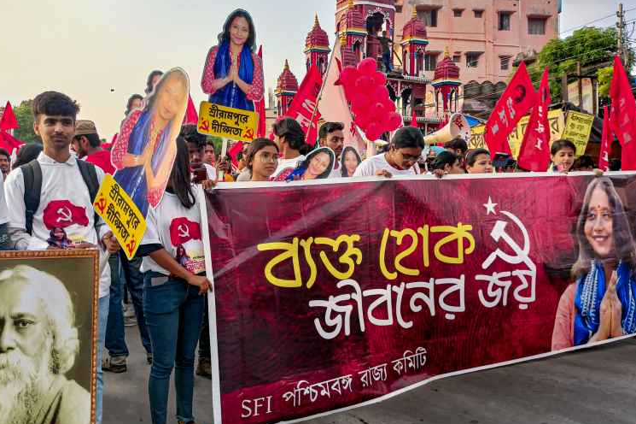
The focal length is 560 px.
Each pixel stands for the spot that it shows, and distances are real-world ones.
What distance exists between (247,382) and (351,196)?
124 cm

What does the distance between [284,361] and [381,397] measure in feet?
2.21

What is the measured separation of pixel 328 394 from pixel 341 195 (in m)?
1.15

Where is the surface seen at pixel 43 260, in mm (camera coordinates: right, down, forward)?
(-1076, 189, 2168)

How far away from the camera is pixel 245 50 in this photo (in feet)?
16.3

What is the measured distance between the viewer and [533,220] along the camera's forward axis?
4110mm

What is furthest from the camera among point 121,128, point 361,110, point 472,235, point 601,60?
point 601,60

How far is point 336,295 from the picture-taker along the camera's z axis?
324 cm

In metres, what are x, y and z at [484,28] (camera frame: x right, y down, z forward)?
(13.84, -15.23, 47.35)

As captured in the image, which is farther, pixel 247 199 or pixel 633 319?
pixel 633 319

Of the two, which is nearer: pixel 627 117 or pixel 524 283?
pixel 524 283

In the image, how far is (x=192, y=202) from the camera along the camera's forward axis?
2.87 metres

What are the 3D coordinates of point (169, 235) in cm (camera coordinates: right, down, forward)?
(-75, 12, 281)

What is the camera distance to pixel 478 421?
3201 millimetres

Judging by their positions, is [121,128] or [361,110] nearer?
[121,128]

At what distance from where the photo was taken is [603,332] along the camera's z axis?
427 cm

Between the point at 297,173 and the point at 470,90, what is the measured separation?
120ft

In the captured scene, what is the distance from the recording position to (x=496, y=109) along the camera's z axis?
308 inches

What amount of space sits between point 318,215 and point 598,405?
2086 millimetres

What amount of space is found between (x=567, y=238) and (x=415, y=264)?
1414 mm

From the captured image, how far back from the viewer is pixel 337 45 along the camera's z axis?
27.7 feet

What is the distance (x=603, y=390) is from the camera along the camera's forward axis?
12.1 ft

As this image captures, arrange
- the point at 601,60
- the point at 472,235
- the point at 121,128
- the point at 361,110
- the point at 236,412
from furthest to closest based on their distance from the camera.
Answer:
the point at 601,60 > the point at 361,110 > the point at 472,235 > the point at 236,412 > the point at 121,128
